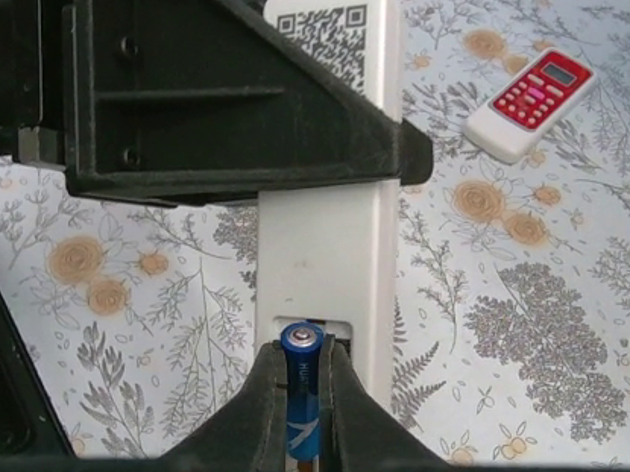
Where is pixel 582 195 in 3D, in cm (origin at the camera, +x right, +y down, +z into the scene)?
(20.8, -3.2, 46.8)

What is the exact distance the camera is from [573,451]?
358 mm

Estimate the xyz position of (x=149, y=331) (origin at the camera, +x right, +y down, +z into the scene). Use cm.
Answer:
(-11.1, 6.4, 39.7)

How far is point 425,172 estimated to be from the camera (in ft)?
0.552

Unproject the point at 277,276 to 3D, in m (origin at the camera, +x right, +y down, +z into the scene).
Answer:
(-0.010, 0.011, 0.160)

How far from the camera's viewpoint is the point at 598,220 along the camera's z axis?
0.455 meters

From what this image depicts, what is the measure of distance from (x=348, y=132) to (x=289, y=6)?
41 millimetres

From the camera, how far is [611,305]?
41.5cm

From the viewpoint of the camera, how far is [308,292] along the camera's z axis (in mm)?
157

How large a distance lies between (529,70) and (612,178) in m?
0.117

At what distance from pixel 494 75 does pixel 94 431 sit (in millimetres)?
435

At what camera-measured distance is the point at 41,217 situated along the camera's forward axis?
1.463 ft

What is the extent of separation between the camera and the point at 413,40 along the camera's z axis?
563 millimetres

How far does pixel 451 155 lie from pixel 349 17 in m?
0.347

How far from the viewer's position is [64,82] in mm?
159

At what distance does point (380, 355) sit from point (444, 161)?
352 millimetres

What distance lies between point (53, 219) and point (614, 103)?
1.547ft

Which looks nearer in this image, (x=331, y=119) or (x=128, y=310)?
(x=331, y=119)

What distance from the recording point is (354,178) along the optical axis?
146 mm

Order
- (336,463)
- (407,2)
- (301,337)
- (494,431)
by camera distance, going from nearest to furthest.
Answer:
1. (336,463)
2. (301,337)
3. (494,431)
4. (407,2)

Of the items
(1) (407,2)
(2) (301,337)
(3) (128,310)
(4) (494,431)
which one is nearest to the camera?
(2) (301,337)

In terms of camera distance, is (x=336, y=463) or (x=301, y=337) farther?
(x=301, y=337)

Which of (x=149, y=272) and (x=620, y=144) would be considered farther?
(x=620, y=144)
